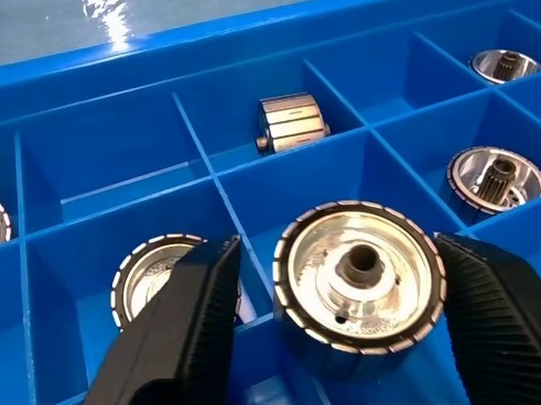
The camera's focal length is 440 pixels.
width of the metal roller at column 360, row 288 in scene: 3.5 centimeters
point-to-point distance the metal roller at column 360, row 288–the blue tray at column 34, row 327: 7.7 centimeters
depth at the metal roller at column 360, row 288: 9.0 centimeters
